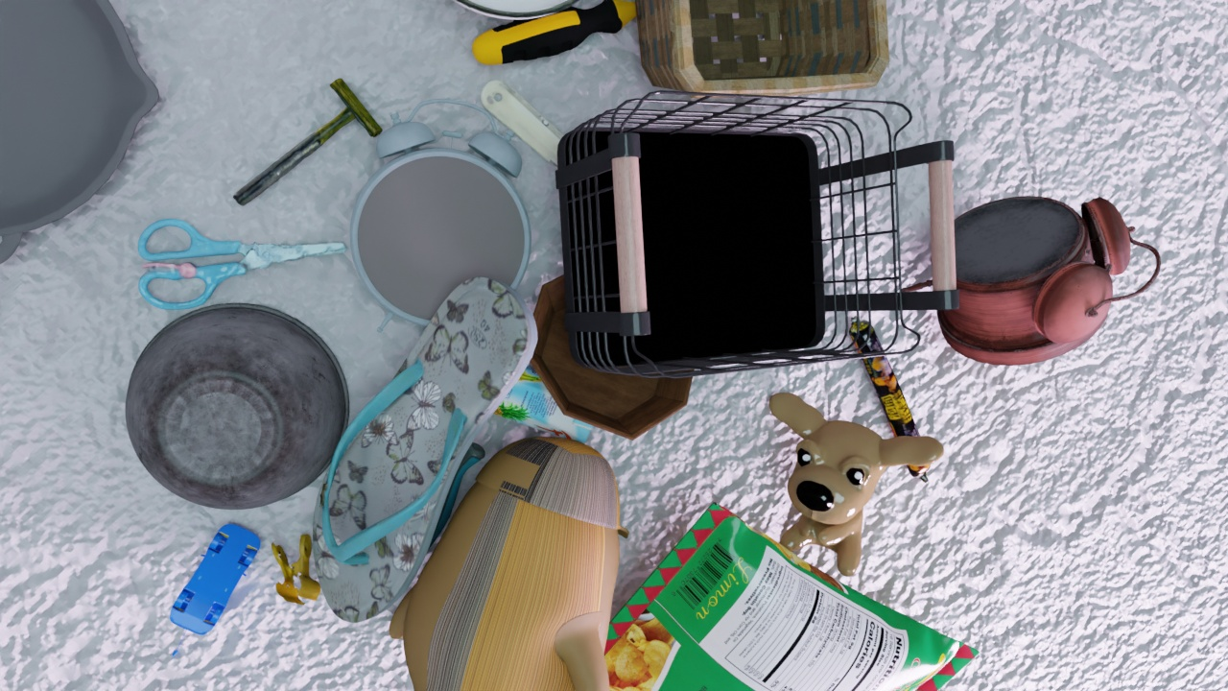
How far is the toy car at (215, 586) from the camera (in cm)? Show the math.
Opposite edges: (246, 528), (185, 629)
Physical size ≈ 8.4 cm
Size in pixels = √((246 - 185)² + (629 - 528)²) = 118 px
Focal length ≈ 880 px
Depth = focal length × physical size / size in pixels = 880 × 8.4 / 118 = 62.6 cm
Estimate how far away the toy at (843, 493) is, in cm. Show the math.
Opposite edges: (769, 399), (943, 453)
Physical size ≈ 13.8 cm
Size in pixels = √((943 - 769)² + (453 - 399)²) = 182 px
Depth = focal length × physical size / size in pixels = 880 × 13.8 / 182 = 66.7 cm
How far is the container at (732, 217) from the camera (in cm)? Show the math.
Opposite edges: (561, 232), (956, 235)
Physical size ≈ 25.6 cm
Size in pixels = √((956 - 561)² + (235 - 232)²) = 395 px
Depth = focal length × physical size / size in pixels = 880 × 25.6 / 395 = 57.0 cm
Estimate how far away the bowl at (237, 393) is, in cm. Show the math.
Opposite edges: (125, 406), (348, 406)
Physical size ≈ 14.7 cm
Size in pixels = 348 - 125 = 223 px
Depth = focal length × physical size / size in pixels = 880 × 14.7 / 223 = 58.0 cm
